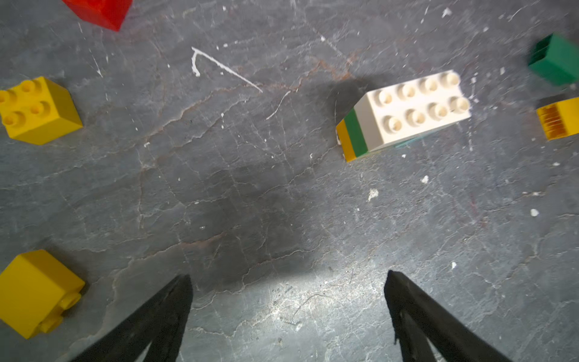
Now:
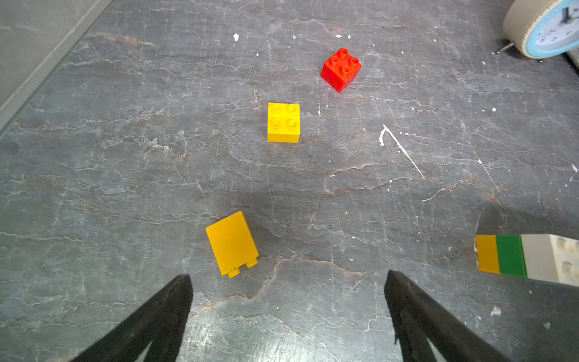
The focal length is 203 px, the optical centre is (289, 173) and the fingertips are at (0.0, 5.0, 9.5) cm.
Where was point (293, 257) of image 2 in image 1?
[131, 262]
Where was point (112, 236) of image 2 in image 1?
out of view
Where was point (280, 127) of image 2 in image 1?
[24, 121]
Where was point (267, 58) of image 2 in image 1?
out of view
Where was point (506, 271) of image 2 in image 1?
[358, 152]
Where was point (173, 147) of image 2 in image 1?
out of view
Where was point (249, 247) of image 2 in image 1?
[48, 289]
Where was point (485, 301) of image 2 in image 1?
[360, 190]
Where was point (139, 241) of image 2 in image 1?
out of view
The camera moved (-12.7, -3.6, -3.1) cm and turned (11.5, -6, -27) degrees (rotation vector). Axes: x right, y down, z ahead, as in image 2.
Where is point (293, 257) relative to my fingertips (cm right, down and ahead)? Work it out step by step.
Same point in image 1: (131, 262)
Lens distortion: small
Corrected for the turn = (131, 262) rotated by (-11.5, 6, 27) degrees = (122, 224)
Parallax in x = 122 − 293 = -171 px
Pixels from centre = 122 − 289 = -167 px
Depth = (focal length × move right − pixels from centre × move ahead) / parallax = (203 × (-12.7) − (-167) × (-3.1)) / (-171) = (-2578.1 − 517.7) / (-171) = -3095.8 / (-171) = 18.1 cm
Right of the camera ≈ 0.4 cm
Down from the camera ≈ 7.0 cm
From the fingertips = (right, down, depth) − fingertips = (0.4, 7.0, 18.1) − (0.0, 5.0, 9.5) = (0.4, 2.0, 8.6) cm
If I closed now, would that point be between the fingertips? no
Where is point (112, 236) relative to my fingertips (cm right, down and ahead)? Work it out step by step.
Same point in image 1: out of view, so can't triangulate
Depth ≈ 17.2 cm
Right of the camera ≈ -15.0 cm
Down from the camera ≈ 5.1 cm
From the fingertips = (right, down, depth) − fingertips = (-15.0, 5.1, 17.2) − (0.0, 5.0, 9.5) = (-15.0, 0.1, 7.7) cm
If I closed now, would that point be between the fingertips? no
